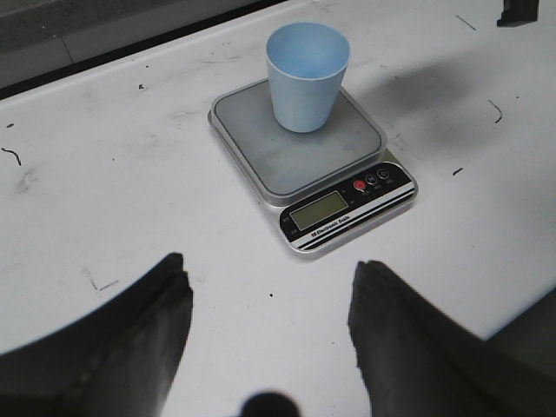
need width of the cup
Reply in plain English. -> To grasp the cup, the gripper must open about 6.5 centimeters.
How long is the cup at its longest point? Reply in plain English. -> In the real world, the longest dimension of the cup is about 10.1 centimeters.
